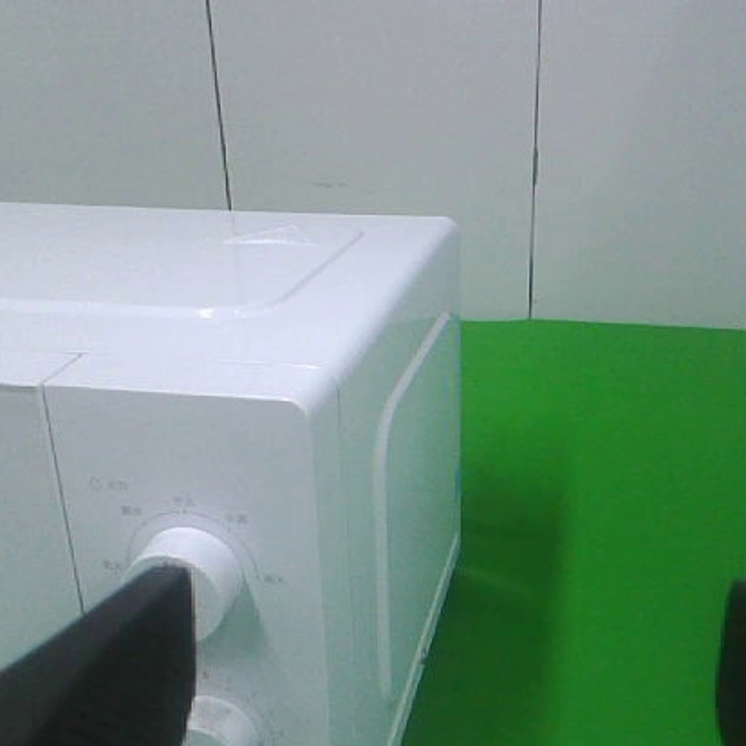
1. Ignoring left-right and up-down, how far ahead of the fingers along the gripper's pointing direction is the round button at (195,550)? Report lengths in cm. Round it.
17 centimetres
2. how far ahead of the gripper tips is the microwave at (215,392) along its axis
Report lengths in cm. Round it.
18 centimetres
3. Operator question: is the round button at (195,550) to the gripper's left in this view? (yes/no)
yes
